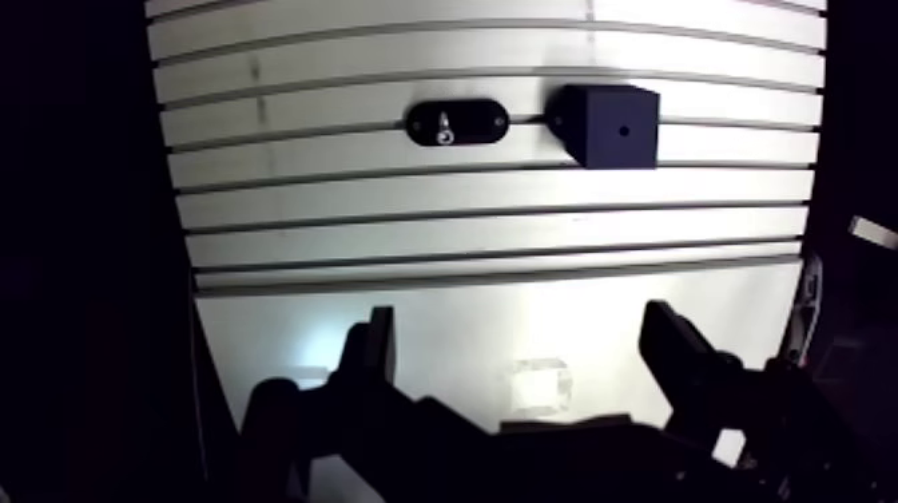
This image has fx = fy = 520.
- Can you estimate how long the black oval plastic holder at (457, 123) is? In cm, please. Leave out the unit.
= 11
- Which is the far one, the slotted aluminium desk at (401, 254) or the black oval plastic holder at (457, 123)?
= slotted aluminium desk
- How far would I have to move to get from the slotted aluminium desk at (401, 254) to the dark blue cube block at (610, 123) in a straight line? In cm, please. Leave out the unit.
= 27
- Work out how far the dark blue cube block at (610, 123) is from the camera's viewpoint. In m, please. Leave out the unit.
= 0.44
